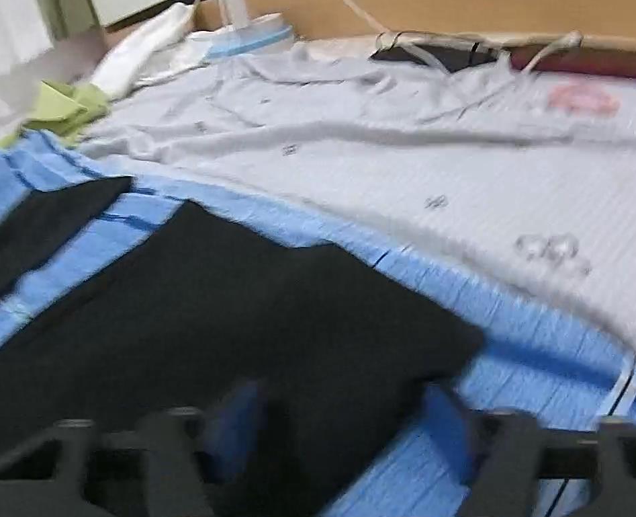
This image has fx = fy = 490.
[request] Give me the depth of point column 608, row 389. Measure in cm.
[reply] 13.0 cm
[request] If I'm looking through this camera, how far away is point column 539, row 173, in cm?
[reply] 24.3 cm
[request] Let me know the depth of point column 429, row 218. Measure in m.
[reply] 0.233 m
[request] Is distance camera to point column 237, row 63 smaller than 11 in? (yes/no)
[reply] no
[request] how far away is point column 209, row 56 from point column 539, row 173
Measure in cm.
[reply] 62.4 cm
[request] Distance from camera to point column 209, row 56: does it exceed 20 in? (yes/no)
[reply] yes
